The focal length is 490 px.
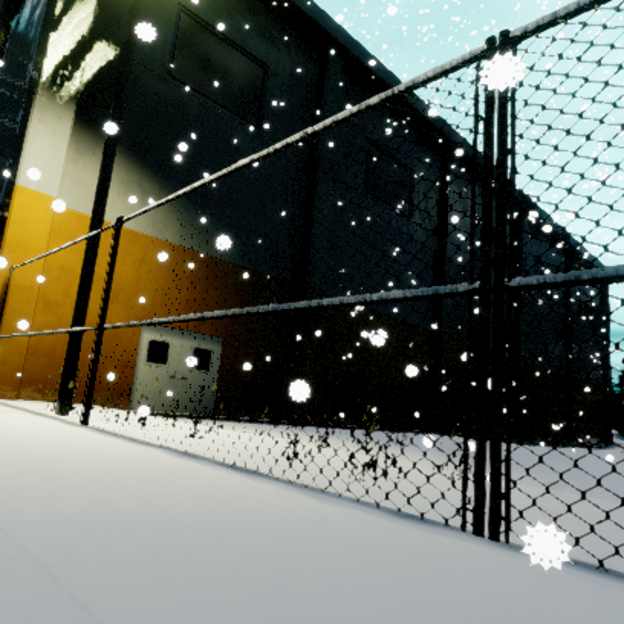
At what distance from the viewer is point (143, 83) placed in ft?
46.5

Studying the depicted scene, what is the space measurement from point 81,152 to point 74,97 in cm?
136

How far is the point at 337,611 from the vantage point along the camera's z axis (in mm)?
1490

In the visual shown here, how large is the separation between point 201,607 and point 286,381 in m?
16.5

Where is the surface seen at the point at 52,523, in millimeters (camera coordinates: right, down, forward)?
(-1090, 886, 1981)

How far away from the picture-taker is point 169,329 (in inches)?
571

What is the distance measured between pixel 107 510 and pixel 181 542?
56 cm

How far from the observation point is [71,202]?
12424mm

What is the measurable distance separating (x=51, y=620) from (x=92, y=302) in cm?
1280

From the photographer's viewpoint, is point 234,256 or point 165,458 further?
point 234,256

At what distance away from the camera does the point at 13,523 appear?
1.89 meters

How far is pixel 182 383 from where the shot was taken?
14.8 meters

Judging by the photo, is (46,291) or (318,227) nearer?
(46,291)

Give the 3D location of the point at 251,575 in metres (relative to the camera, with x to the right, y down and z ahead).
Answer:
(-0.21, 0.89, 1.66)

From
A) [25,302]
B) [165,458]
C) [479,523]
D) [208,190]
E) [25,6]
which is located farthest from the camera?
[25,6]

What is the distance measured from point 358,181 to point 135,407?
45.0 ft

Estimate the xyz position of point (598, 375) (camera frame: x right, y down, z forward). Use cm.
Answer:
(2572, 570, 4645)

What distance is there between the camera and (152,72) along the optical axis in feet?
47.4

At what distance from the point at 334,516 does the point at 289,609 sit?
140 centimetres

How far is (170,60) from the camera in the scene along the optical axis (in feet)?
49.2

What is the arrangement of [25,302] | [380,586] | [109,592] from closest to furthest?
1. [109,592]
2. [380,586]
3. [25,302]

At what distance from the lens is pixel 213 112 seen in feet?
52.7

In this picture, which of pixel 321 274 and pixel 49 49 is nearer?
pixel 49 49
